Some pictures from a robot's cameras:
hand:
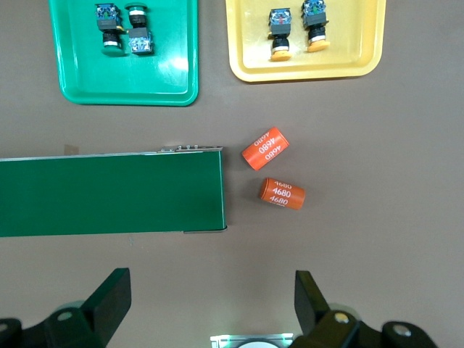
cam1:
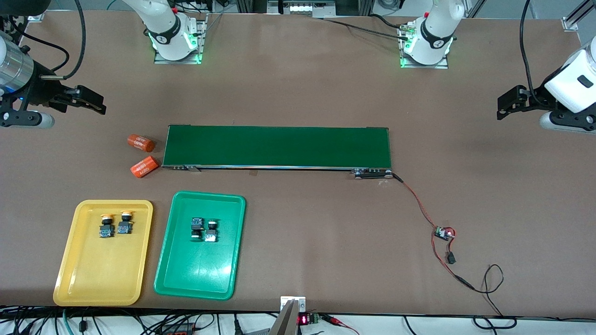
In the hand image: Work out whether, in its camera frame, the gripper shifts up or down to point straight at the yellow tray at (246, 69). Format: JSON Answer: {"estimate": "up"}
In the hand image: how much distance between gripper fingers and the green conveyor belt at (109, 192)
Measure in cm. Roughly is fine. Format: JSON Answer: {"estimate_cm": 41}
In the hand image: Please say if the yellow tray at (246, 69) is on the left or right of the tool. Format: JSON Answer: {"estimate": "right"}
